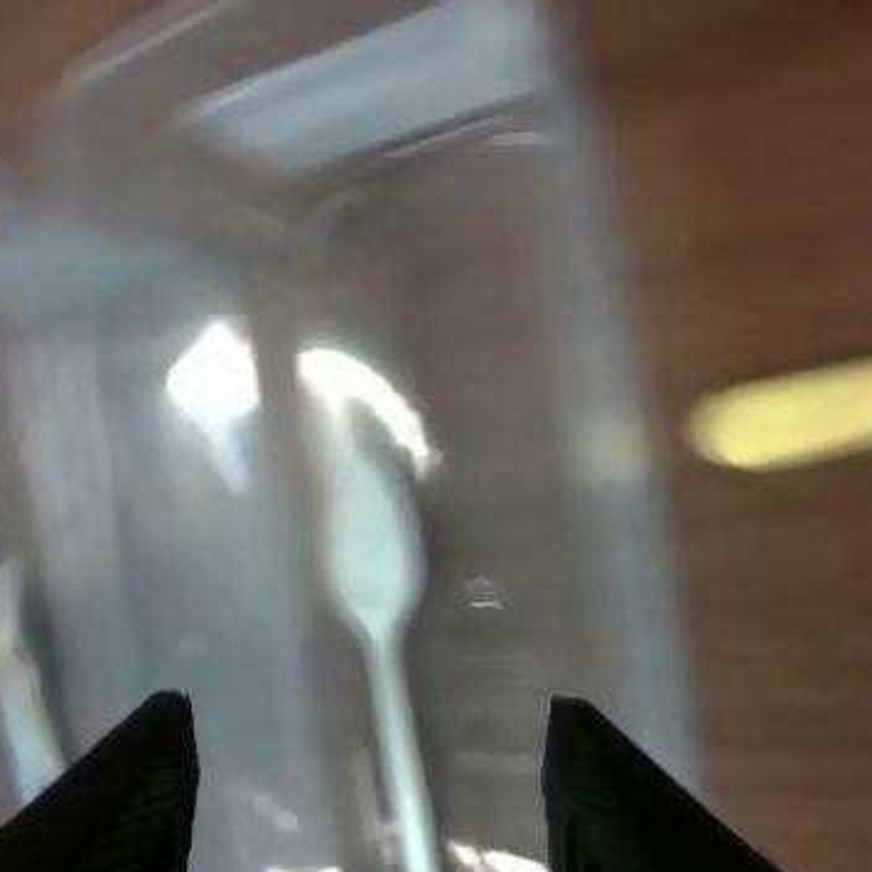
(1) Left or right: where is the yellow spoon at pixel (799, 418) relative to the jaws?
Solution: Should be right.
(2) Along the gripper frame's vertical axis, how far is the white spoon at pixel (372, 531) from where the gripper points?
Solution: It's 7.3 centimeters down.
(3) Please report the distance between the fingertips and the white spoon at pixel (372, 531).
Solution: approx 18.2 centimeters
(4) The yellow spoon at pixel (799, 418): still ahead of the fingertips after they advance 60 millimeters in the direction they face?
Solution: yes
